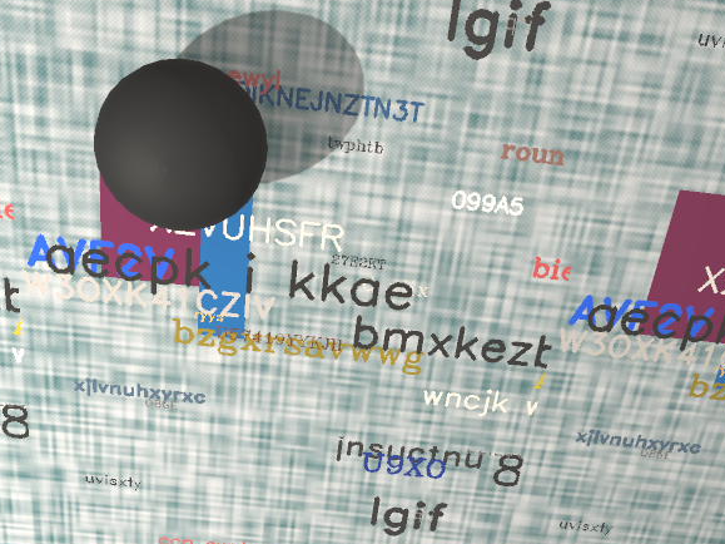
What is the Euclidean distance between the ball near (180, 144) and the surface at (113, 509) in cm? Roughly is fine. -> 20
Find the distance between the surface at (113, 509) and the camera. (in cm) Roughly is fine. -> 35
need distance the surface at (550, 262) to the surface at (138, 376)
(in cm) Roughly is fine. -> 17
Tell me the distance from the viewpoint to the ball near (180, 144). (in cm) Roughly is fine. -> 23
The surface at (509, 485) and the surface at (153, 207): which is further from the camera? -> surface at (509, 485)
